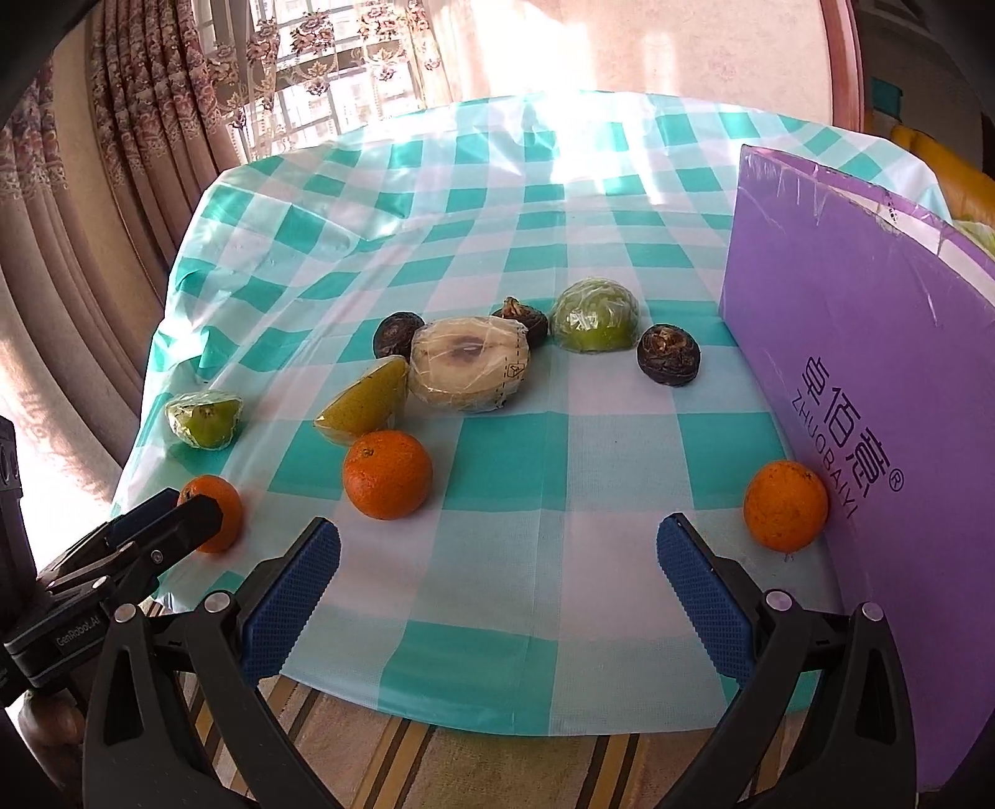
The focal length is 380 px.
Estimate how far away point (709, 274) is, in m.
0.273
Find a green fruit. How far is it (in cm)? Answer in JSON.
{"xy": [596, 315], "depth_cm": 20.7}
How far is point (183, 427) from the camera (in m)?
0.182
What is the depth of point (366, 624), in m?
0.129
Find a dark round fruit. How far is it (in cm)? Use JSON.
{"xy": [668, 355], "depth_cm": 18.7}
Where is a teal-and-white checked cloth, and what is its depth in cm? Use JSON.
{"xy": [520, 605], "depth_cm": 13.0}
